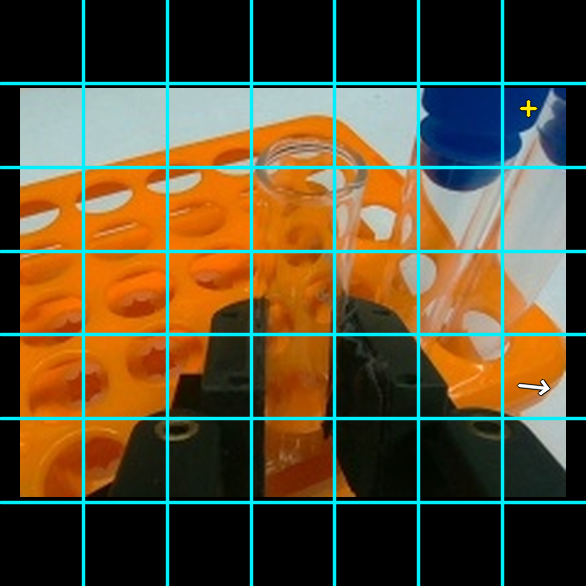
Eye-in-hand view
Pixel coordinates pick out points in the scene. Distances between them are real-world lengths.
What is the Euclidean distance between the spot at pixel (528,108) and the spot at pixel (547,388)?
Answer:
roughly 3 inches
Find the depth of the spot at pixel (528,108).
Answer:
roughly 3 inches
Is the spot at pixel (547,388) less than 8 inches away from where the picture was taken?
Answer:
yes
